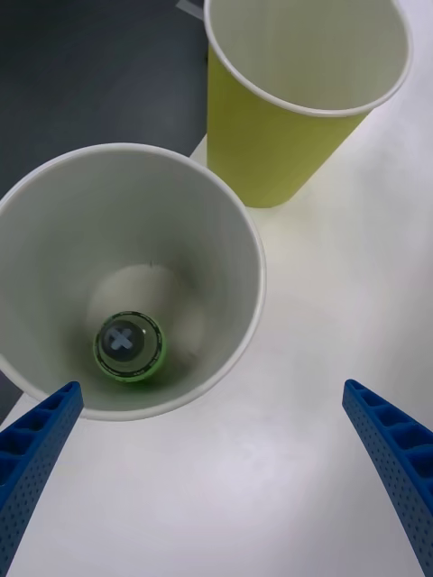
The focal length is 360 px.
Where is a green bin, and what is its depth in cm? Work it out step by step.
Location: (271, 136)
Endpoints: (207, 104), (381, 104)
Size in pixels = 381 - 207 = 174 px
Actual size ≈ 18.5 cm
Depth = focal length · actual size / size in pixels = 360 · 18.5 / 174 = 38.3 cm
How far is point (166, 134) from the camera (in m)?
1.418
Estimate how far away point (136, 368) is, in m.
0.307
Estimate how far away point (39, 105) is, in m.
1.388
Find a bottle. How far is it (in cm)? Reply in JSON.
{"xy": [131, 346], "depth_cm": 29.7}
